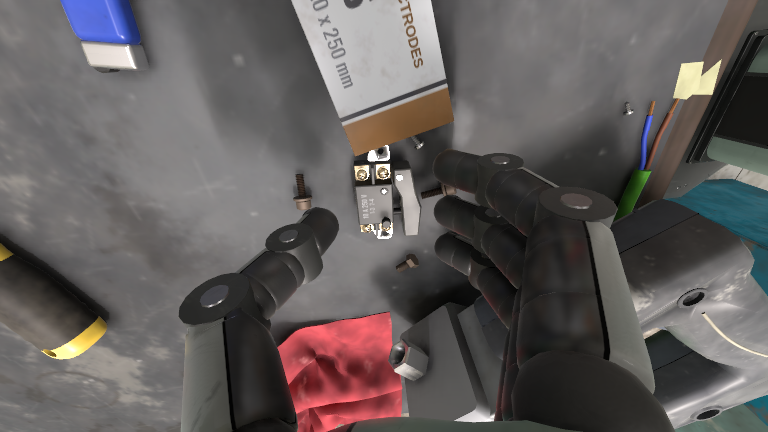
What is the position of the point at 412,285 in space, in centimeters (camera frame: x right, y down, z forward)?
(2.3, 5.7, 22.1)

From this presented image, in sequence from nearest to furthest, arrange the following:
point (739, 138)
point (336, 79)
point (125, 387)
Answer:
point (336, 79), point (125, 387), point (739, 138)

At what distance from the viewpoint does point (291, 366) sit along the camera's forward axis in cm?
22.9

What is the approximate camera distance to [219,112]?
14.6cm

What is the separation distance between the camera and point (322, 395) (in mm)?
244

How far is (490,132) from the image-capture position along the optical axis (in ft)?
0.527

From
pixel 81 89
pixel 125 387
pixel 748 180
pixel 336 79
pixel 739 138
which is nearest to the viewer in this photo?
pixel 336 79

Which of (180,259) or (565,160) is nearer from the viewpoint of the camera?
(565,160)

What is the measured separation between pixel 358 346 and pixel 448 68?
23.3cm

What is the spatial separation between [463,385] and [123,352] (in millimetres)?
291

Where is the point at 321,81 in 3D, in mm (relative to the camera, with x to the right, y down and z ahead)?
(-33, -70, 141)

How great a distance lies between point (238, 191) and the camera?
0.170m

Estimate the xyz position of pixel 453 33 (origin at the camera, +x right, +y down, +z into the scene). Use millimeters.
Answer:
(34, -90, 134)

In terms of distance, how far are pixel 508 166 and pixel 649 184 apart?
0.170 metres

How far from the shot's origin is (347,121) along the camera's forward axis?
12.2 cm

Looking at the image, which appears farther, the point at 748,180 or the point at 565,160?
the point at 748,180

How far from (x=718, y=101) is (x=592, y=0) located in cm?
72.5

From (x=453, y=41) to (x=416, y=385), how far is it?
205mm

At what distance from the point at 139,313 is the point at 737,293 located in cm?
37.0

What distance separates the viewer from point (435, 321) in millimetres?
200

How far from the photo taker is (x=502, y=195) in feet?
0.292

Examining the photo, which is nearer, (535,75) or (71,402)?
(535,75)

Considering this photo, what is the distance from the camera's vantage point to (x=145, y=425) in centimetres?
30.8
